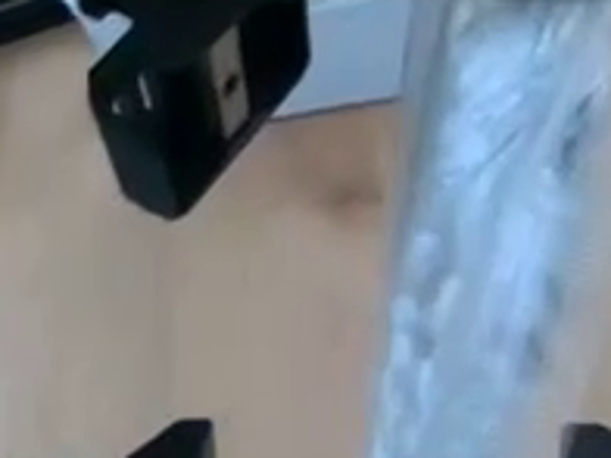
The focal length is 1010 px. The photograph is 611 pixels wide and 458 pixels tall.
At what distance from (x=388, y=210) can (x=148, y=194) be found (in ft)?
0.683

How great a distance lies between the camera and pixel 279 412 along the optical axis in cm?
35.7

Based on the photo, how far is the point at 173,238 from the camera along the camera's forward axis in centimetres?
43.6

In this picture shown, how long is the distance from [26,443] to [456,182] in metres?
0.298

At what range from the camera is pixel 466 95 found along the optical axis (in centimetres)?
13.1

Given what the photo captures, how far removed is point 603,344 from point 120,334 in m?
0.188

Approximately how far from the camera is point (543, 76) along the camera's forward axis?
0.129 m

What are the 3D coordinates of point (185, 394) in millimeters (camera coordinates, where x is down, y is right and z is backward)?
(62, -45, -377)

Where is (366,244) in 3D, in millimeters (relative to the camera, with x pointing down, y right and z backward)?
(6, 24, -399)

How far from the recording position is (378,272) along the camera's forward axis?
0.387 metres

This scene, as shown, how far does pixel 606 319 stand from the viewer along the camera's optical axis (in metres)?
0.343

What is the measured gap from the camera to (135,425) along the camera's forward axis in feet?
1.226

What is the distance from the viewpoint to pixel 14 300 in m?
0.442

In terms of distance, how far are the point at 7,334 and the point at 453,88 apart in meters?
0.336

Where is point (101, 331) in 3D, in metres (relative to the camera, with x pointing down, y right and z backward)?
(0.042, -0.084, -0.412)

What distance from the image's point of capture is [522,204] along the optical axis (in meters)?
0.127

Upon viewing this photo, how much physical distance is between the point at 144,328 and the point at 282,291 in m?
0.058
